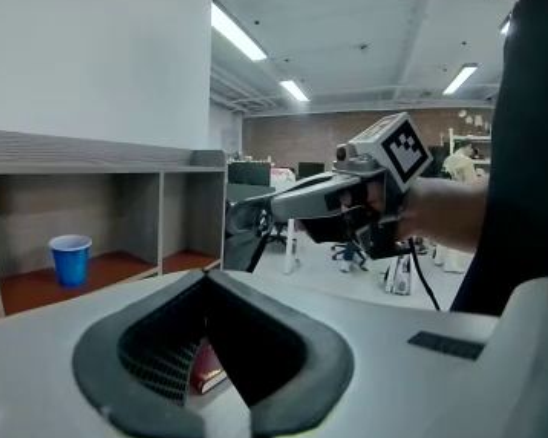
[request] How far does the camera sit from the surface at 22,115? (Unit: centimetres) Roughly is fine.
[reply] ~21 centimetres
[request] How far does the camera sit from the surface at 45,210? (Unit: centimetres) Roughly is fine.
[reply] ~30 centimetres
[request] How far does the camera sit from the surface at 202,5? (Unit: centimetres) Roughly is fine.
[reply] ~58 centimetres
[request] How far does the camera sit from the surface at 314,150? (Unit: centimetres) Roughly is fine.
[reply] ~481 centimetres
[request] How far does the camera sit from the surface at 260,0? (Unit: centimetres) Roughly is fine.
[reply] ~164 centimetres
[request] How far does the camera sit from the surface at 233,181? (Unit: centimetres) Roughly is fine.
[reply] ~292 centimetres
